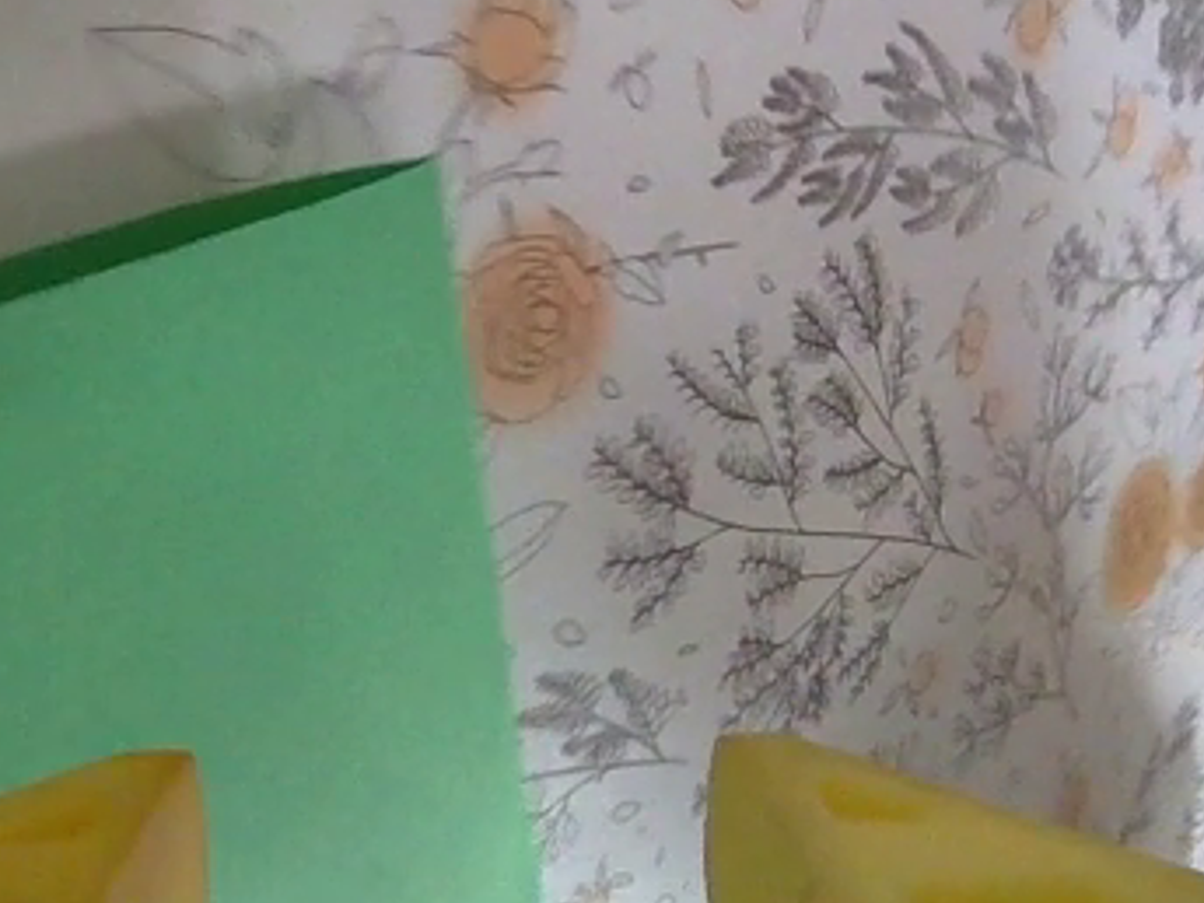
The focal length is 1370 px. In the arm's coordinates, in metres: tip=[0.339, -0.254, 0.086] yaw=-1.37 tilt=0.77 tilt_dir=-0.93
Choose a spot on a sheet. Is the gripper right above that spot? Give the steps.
Sheet: at (36, 523)
Going straight down, the gripper lands at: (93, 603)
Gap right in the image ≈ -0.005 m
Gap up in the image ≈ 0.010 m
Image right, in the arm's axes = (cos(yaw), sin(yaw)) = (cos(-1.37), sin(-1.37)) = (0.199, -0.980)
Image up, in the arm's axes = (-sin(yaw), cos(yaw)) = (0.980, 0.199)
Move = gap right × image right + gap up × image up = -0.005 × (0.199, -0.980) + 0.010 × (0.980, 0.199) = (0.009, 0.007) m
New position = tip + move = (0.339, -0.254) + (0.009, 0.007) = (0.348, -0.247) m
Distance to move = √(0.009² + 0.007²) = 0.011 m
Lined up (within 0.02 m)? 0.011 < 0.02, so yes
